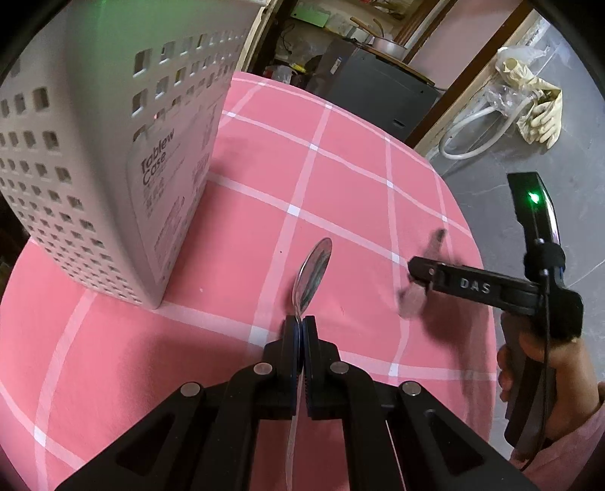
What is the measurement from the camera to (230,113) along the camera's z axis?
213 mm

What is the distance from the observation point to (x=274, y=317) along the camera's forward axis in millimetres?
128

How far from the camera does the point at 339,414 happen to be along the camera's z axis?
2.55 inches

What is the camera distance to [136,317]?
9.7 cm

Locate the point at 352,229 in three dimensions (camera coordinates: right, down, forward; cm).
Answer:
(4.6, -2.9, 19.5)

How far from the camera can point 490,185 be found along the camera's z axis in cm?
52.7

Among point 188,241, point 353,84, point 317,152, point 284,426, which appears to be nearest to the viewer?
point 284,426

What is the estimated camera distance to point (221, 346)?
0.356 ft

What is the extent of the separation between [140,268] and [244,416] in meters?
0.06

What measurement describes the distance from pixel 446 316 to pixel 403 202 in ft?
0.47

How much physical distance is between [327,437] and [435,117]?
3.111ft

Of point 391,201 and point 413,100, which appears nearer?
point 391,201

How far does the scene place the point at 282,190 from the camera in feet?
0.61

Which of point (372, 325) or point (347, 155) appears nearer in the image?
point (372, 325)

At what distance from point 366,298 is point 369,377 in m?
0.09

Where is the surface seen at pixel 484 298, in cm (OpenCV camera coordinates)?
(12.1, 2.3, 11.5)

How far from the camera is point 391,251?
0.662 feet

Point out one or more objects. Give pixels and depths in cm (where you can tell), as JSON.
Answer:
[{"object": "pink checked tablecloth", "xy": [340, 189], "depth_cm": 21.8}, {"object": "steel spoon", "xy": [314, 272]}, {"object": "tall white perforated utensil case", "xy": [95, 181]}]
